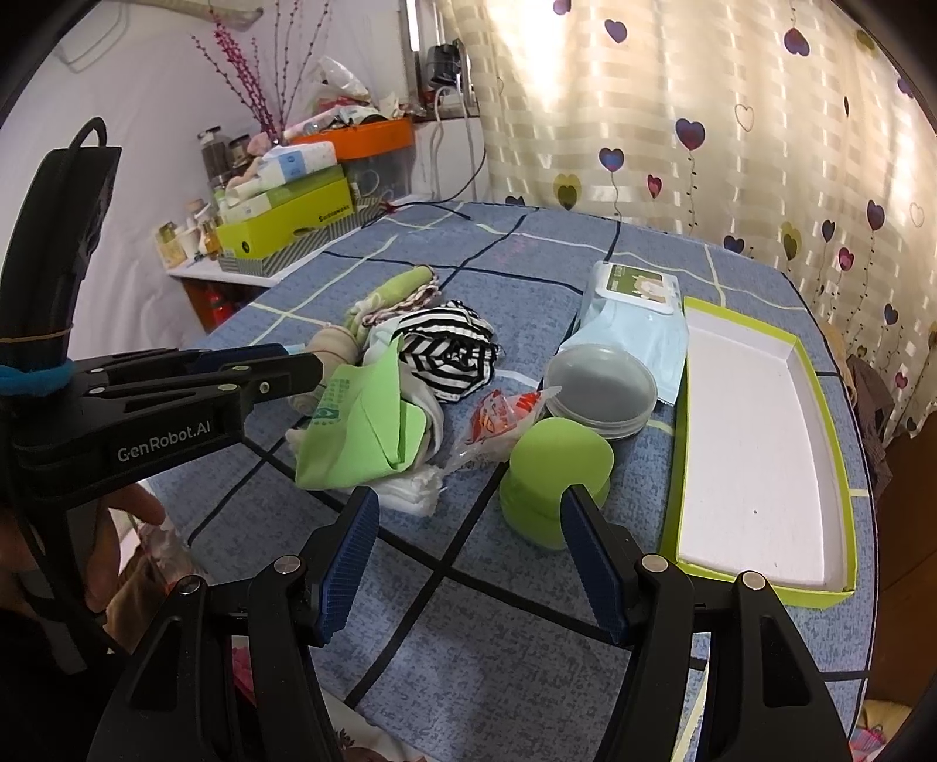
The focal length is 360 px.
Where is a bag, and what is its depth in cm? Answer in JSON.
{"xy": [357, 428], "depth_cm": 18.2}
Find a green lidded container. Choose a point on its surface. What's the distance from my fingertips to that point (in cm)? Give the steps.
Where the fingertips would meet: at (470, 497), depth ≈ 12.9 cm
Green lidded container: at (556, 475), depth ≈ 16.1 cm
Forward = object depth − fingertip depth = 16.1 − 12.9 = 3.2 cm
Right of the fingertips ≈ 4.0 cm
Down from the fingertips ≈ -0.1 cm
Straight-line distance = √(forward² + right² + down²) = √(3.2² + 4.0² + (-0.1)²) = 5.1 cm
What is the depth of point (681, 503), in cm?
16.6
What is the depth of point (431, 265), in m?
0.455
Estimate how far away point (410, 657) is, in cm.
14.9
